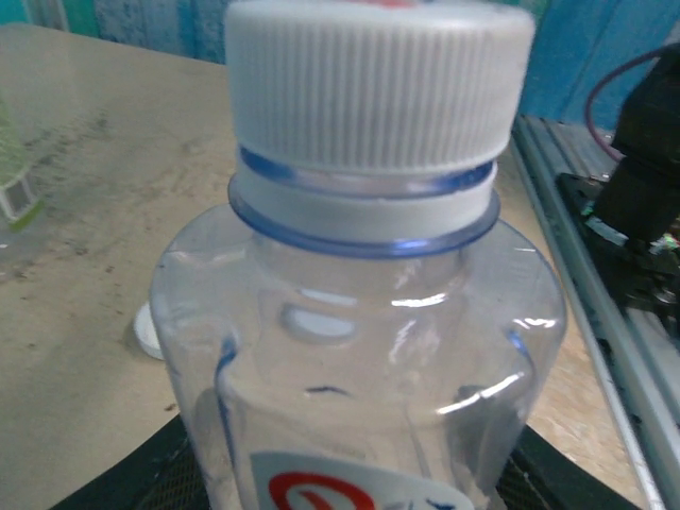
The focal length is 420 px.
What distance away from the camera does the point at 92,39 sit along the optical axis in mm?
581

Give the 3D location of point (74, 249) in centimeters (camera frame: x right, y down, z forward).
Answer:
(-17.2, -0.4, 26.5)

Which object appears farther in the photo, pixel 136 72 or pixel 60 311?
pixel 136 72

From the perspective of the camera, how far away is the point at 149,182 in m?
0.34

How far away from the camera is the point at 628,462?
21.0 cm

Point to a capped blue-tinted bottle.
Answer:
(361,351)

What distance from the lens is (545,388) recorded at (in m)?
0.24

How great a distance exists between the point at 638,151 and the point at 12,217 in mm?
421

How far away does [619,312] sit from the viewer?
0.988 feet

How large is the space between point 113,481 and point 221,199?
29.4 cm

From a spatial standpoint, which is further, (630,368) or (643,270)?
(643,270)

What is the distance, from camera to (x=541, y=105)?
0.61 metres

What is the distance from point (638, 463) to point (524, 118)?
1.693ft

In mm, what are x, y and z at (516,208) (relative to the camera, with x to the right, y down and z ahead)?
(167, -45, 394)

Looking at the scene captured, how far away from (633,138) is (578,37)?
323 millimetres

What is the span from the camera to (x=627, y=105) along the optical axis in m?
0.32

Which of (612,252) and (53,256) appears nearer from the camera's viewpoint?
(53,256)

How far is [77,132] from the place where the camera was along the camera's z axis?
0.38 metres
